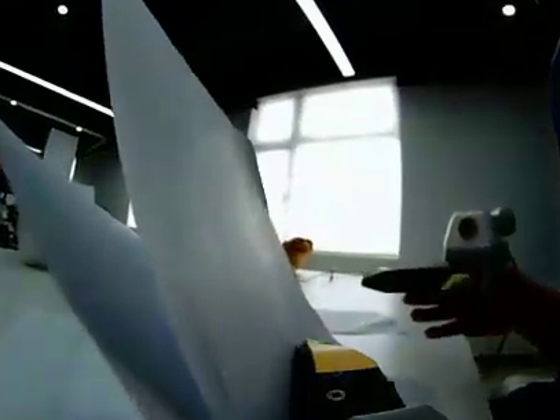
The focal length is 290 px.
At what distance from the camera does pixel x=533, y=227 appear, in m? 1.794m
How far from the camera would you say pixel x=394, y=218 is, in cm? 239.3cm
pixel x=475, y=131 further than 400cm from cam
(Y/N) N
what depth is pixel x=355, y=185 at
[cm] 261.1cm
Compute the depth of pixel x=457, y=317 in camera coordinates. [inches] 10.6in
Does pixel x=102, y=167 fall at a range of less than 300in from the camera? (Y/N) Y
